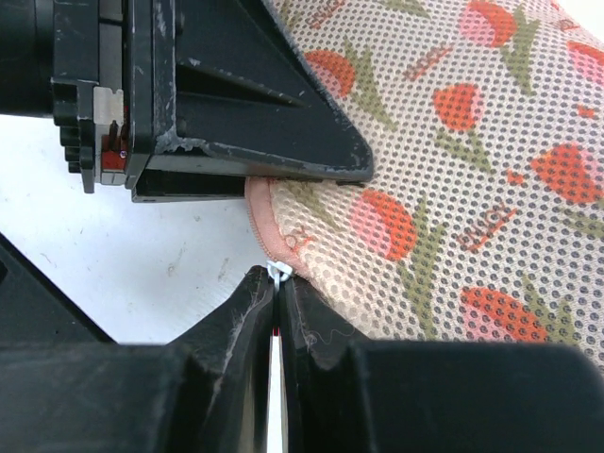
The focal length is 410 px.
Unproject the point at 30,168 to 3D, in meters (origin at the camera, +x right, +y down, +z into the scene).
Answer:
(-0.223, -0.048, 0.324)

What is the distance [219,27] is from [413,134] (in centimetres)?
7.3

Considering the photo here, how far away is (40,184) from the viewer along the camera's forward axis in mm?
316

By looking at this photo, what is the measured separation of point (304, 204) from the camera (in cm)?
13.8

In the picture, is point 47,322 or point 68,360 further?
point 47,322

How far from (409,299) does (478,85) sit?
80 mm

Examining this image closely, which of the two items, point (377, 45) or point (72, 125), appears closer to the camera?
point (72, 125)

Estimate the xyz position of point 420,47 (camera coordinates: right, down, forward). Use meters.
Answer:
(0.045, -0.068, 0.157)

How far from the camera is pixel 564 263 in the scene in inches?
4.71

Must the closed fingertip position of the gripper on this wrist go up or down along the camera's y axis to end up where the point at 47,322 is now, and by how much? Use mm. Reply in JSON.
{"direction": "down", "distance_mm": 49}

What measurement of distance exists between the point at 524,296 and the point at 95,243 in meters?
0.264

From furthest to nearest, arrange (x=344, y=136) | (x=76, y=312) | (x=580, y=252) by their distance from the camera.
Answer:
(x=76, y=312) → (x=344, y=136) → (x=580, y=252)

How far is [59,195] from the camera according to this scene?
1.000 ft

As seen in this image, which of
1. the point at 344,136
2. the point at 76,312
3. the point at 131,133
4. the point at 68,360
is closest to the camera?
the point at 68,360

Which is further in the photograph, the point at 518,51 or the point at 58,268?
the point at 58,268

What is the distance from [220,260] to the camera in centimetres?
24.5

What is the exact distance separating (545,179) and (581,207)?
0.042ft

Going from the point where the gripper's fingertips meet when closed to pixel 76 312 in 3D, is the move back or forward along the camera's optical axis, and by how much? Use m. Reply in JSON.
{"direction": "forward", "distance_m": 0.125}

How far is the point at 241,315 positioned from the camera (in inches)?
3.77

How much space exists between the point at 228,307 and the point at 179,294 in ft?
0.523

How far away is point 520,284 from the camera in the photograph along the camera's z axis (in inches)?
4.74

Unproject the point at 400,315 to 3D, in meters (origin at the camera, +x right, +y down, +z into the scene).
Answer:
(0.029, 0.027, 0.124)

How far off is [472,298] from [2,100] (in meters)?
0.150

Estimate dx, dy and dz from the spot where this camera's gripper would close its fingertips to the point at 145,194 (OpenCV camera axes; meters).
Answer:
(-0.053, -0.031, 0.013)

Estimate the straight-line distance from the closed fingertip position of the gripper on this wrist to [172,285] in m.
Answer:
0.127

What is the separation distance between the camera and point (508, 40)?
6.02 inches

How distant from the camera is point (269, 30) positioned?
131 millimetres
